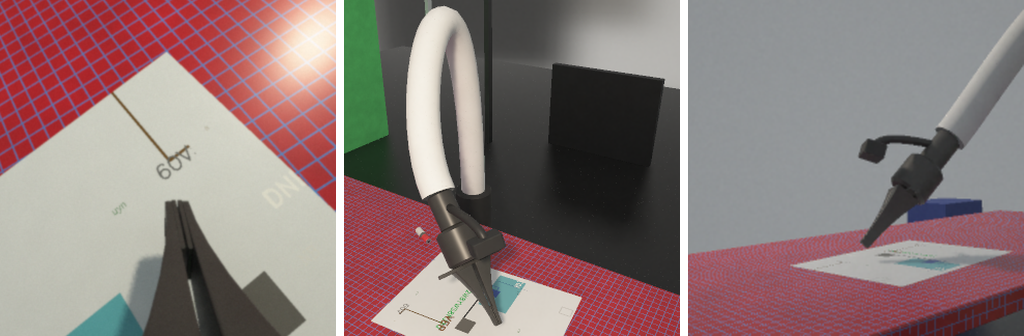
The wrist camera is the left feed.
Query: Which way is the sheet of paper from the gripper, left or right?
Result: left
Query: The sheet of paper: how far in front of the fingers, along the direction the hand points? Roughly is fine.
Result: 1 cm
